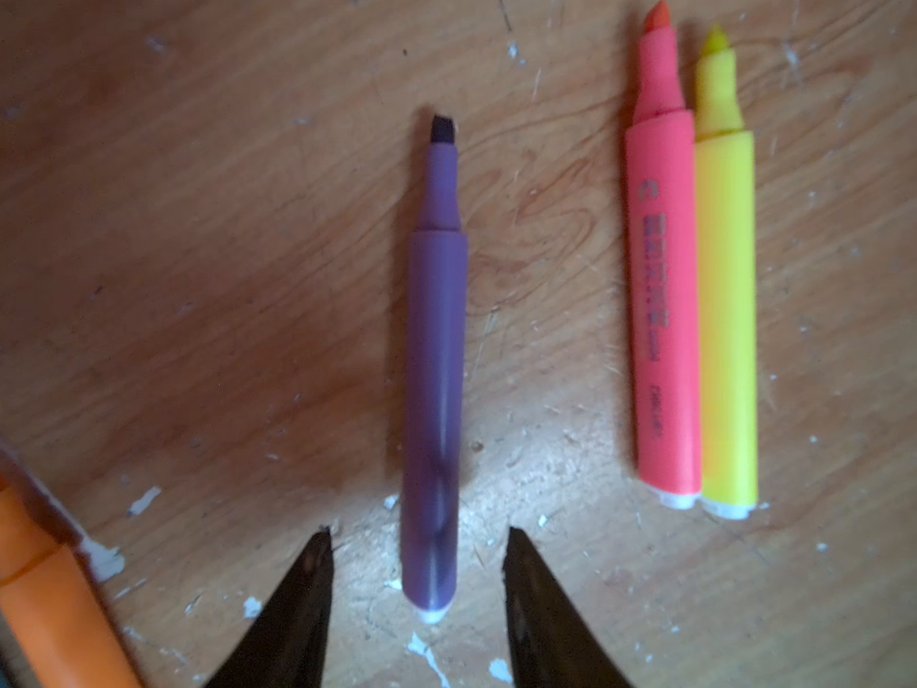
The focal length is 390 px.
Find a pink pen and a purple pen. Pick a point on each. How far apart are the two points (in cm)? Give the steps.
Pink pen: at (661, 134), depth ~ 9.7 cm
Purple pen: at (438, 241), depth ~ 9.3 cm
Gap in the image plane ~ 6.1 cm
Depth gap = 9.7 - 9.3 = 0.4 cm
Total distance = sqrt(gap in the image plane**2 + depth gap**2) = sqrt(6.1**2 + 0.4**2) = 6.1 cm
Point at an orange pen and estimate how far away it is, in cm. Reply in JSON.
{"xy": [47, 601], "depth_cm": 9.8}
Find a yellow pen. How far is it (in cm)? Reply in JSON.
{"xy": [726, 144], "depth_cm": 9.7}
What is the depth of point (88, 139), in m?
0.095
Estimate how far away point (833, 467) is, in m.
0.127
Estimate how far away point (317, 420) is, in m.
0.109
